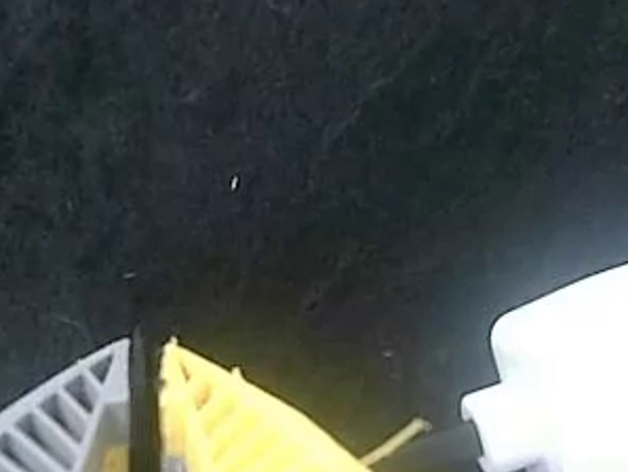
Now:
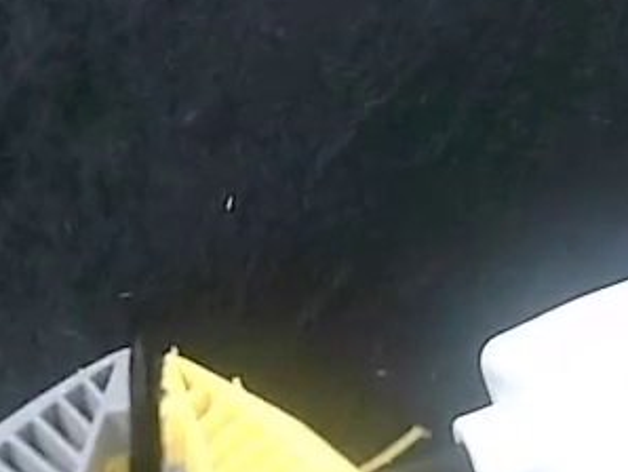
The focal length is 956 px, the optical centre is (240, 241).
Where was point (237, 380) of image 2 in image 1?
[237, 370]
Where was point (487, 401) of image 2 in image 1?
[496, 378]
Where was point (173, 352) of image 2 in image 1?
[173, 343]
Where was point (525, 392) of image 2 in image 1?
[536, 369]
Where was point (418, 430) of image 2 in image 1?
[419, 423]
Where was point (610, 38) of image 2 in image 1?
[622, 15]
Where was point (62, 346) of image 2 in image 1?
[63, 328]
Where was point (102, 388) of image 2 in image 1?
[101, 379]
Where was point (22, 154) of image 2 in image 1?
[22, 133]
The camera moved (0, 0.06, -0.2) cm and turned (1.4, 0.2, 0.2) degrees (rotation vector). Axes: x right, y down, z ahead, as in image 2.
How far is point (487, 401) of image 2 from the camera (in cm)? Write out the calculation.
In image 1: (496, 378)
Lens distortion: small
With the camera's turn undone = (496, 378) rotated by (-1.4, -0.2, -0.2) degrees = (494, 401)
Shift in x = 494 − 487 = 7 px, too small to triangulate
Estimated depth ≈ 13.8 cm
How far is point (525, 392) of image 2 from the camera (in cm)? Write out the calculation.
In image 1: (536, 369)
Lens distortion: small
With the camera's turn undone = (536, 369) rotated by (-1.4, -0.2, -0.2) degrees = (534, 392)
Shift in x = 534 − 525 = 9 px, too small to triangulate
Estimated depth ≈ 12.7 cm
